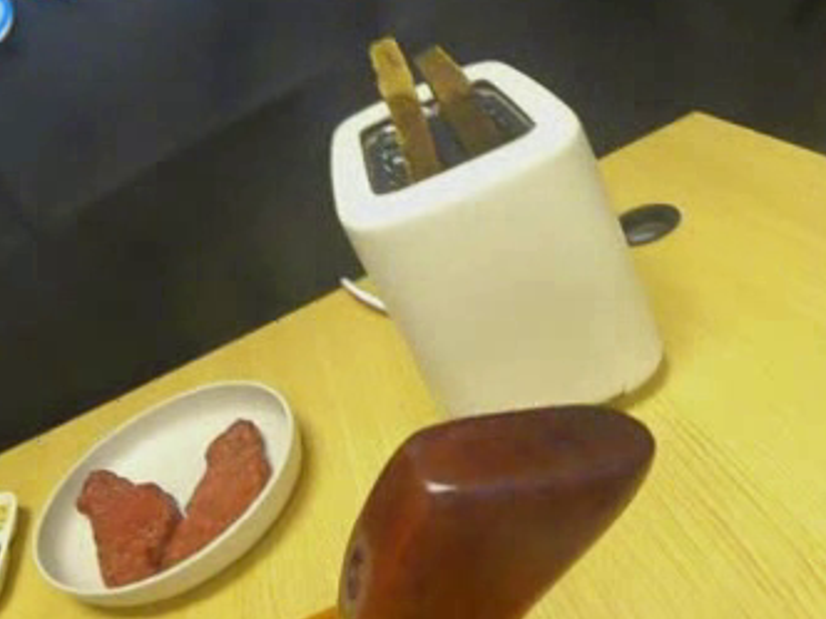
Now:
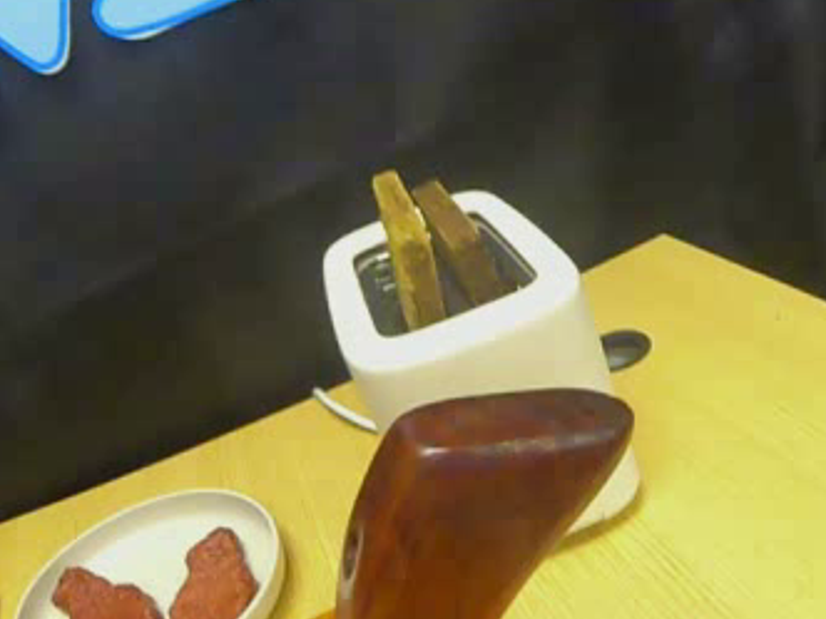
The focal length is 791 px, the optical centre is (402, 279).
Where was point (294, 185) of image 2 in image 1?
[296, 77]
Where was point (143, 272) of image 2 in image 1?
[159, 171]
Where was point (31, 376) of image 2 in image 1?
[60, 279]
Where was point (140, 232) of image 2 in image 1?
[154, 133]
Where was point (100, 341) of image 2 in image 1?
[123, 240]
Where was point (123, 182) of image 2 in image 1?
[135, 88]
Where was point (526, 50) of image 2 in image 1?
out of view
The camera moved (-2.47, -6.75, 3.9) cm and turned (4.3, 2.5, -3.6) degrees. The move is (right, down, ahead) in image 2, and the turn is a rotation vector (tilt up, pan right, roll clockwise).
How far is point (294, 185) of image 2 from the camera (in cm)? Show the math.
Same point in image 1: (296, 77)
Lens distortion: too large to triangulate
Depth ≈ 66.2 cm
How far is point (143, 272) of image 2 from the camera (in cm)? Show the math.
Same point in image 1: (159, 171)
Lens distortion: too large to triangulate
Depth ≈ 65.1 cm
